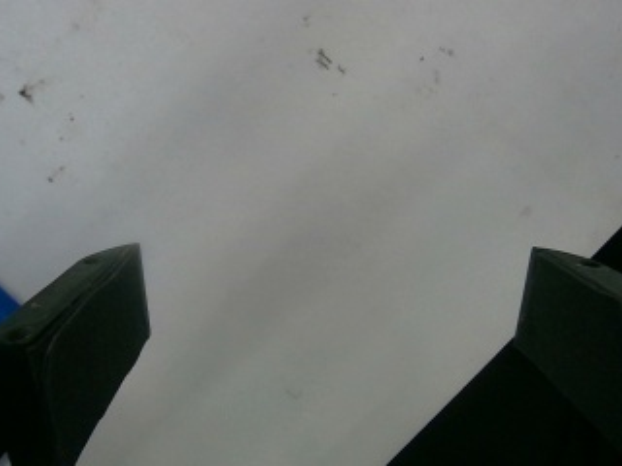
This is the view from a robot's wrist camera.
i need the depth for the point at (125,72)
19.7 cm
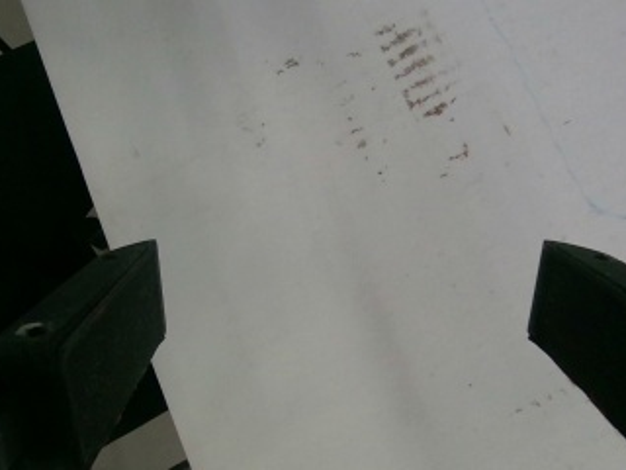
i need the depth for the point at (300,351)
27.3 cm
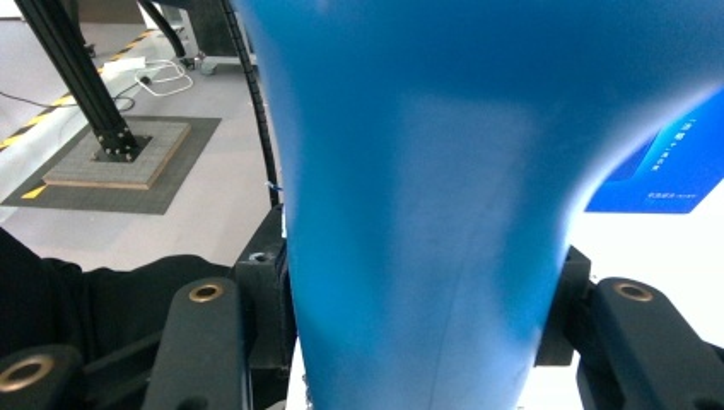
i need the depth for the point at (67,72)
132.0 cm
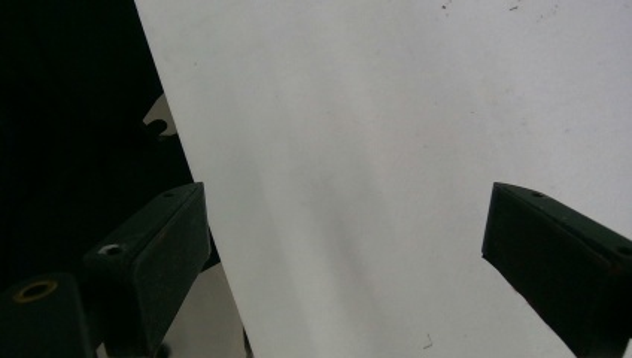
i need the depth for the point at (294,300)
19.5 cm
